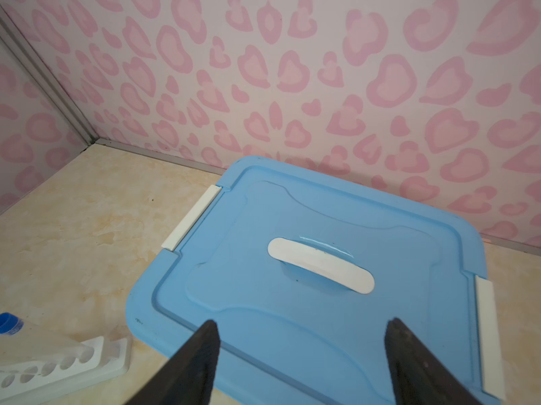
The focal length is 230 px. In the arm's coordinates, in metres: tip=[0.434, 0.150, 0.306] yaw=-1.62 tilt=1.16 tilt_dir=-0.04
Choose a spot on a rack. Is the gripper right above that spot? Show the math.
Rack: pixel (51, 366)
Going straight down, the gripper lands at: (299, 367)
Offset right in the image ≈ -0.327 m
Offset up in the image ≈ 0.015 m
Image right, in the arm's axes = (cos(yaw), sin(yaw)) = (cos(-1.62), sin(-1.62)) = (-0.049, -0.999)
Image up, in the arm's axes = (-sin(yaw), cos(yaw)) = (0.999, -0.049)
Move = offset right × image right + offset up × image up = -0.327 × (-0.049, -0.999) + 0.015 × (0.999, -0.049) = (0.031, 0.326) m
Target = tip + move = (0.434, 0.150) + (0.031, 0.326) = (0.465, 0.476) m
Length of the move = √(0.031² + 0.326²) = 0.327 m
Lined up (within 0.02 m)? 0.327 ≥ 0.02, so no
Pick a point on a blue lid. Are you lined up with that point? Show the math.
Blue lid: pixel (276, 287)
Going straight down, the gripper lands at: (299, 367)
Offset right in the image ≈ -0.023 m
Offset up in the image ≈ 0.062 m
Image right, in the arm's axes = (cos(yaw), sin(yaw)) = (cos(-1.62), sin(-1.62)) = (-0.049, -0.999)
Image up, in the arm's axes = (-sin(yaw), cos(yaw)) = (0.999, -0.049)
Move = offset right × image right + offset up × image up = -0.023 × (-0.049, -0.999) + 0.062 × (0.999, -0.049) = (0.063, 0.020) m
Target = tip + move = (0.434, 0.150) + (0.063, 0.020) = (0.497, 0.170) m
Length of the move = √(0.063² + 0.020²) = 0.066 m
Lined up (within 0.02 m)? 0.066 ≥ 0.02, so no
